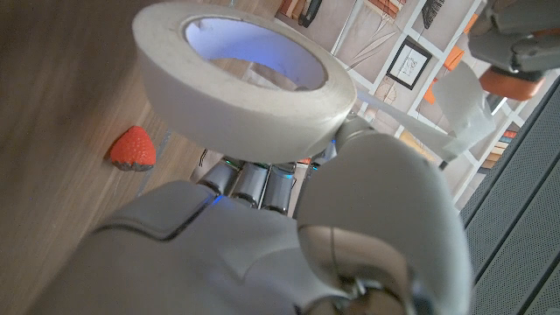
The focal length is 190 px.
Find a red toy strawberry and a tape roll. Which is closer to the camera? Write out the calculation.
Red toy strawberry: pixel (133, 150), depth ≈ 21.4 cm
Tape roll: pixel (259, 123), depth ≈ 7.5 cm
Depths: 7.5 < 21.4
Answer: tape roll
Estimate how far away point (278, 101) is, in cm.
7.8
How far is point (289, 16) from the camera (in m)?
0.545
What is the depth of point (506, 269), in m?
1.030
